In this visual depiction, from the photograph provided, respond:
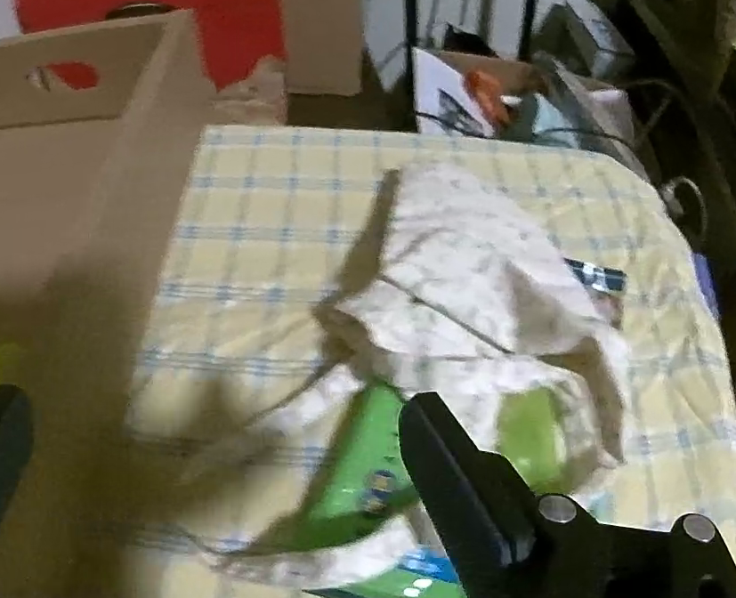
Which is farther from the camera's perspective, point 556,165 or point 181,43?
point 556,165

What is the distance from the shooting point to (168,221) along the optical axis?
30.8 centimetres

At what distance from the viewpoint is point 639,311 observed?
1.027 feet

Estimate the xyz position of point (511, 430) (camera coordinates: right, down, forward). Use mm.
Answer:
(65, 57, 231)

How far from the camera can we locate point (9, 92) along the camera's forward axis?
350mm

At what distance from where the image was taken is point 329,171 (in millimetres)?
368

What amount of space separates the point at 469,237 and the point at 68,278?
19.9cm

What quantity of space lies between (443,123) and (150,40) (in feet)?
1.302

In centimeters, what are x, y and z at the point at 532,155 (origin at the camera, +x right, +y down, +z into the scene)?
(13.0, -10.3, 39.5)

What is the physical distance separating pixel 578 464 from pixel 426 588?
0.267ft

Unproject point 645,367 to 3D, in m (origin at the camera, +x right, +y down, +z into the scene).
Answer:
(0.164, 0.042, 0.289)

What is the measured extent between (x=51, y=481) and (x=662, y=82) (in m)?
0.864

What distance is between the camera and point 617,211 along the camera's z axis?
0.364 meters

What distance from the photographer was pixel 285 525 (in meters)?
0.224

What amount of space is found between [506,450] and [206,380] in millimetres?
149

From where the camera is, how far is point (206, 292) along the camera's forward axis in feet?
0.976

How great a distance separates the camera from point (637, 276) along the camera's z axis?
0.330 meters

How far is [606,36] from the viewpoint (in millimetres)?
808

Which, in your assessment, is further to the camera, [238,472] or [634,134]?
[634,134]

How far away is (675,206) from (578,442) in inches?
18.02

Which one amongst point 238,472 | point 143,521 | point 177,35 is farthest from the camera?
point 177,35

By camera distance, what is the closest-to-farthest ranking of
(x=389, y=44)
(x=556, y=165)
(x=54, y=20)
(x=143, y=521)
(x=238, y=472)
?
(x=143, y=521) < (x=238, y=472) < (x=556, y=165) < (x=54, y=20) < (x=389, y=44)

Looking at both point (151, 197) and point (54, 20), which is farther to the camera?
point (54, 20)
